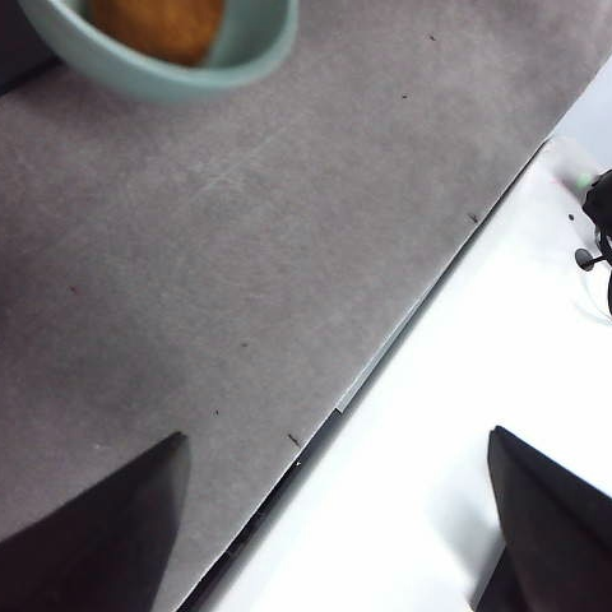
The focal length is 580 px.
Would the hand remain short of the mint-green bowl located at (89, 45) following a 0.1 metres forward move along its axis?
Yes.
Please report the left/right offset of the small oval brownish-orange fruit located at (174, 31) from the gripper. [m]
Left by 0.086 metres.
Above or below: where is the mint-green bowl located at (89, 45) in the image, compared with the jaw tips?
Above.
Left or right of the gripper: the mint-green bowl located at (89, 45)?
Left.
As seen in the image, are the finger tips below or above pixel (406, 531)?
Above.
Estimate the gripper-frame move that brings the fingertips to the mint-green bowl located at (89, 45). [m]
Left by 0.107 metres, then up by 0.088 metres, then forward by 0.163 metres.
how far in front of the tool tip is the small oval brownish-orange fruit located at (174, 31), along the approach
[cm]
Approx. 22.0 centimetres.
